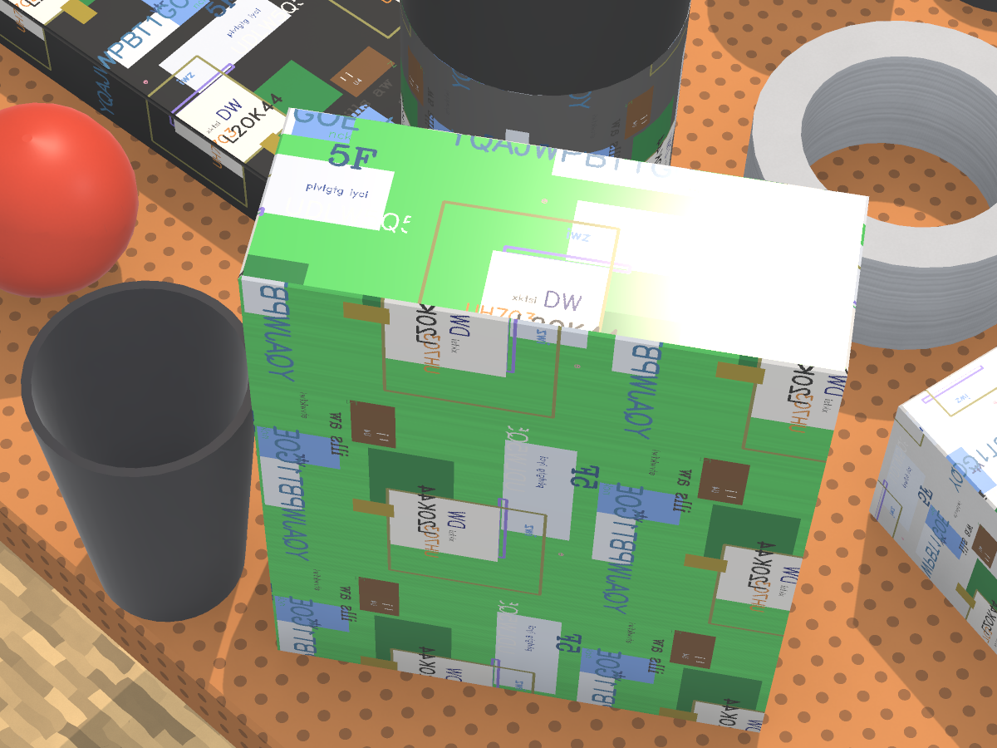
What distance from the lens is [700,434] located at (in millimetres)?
658

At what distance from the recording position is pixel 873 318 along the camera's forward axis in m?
0.862

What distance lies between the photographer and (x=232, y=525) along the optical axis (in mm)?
775

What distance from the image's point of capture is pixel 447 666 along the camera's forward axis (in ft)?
2.596

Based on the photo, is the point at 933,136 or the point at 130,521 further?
the point at 933,136

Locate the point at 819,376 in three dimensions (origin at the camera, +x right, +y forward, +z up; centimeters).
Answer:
(8.0, 62.7, -0.1)

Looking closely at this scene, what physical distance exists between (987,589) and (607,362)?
211 millimetres

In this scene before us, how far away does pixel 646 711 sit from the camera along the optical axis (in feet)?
2.600

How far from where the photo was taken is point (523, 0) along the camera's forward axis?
0.701m

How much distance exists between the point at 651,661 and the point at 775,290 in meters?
0.168

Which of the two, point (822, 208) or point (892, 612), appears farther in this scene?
point (892, 612)

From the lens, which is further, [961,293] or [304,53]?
[304,53]

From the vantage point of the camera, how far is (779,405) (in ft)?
2.102

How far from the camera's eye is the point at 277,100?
89.4cm

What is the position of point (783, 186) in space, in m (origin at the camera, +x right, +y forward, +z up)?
(0.075, 0.657, 0.049)

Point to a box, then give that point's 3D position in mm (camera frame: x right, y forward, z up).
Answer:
(542, 410), at (11, 662, -10)

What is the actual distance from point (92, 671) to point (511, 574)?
1.127 m
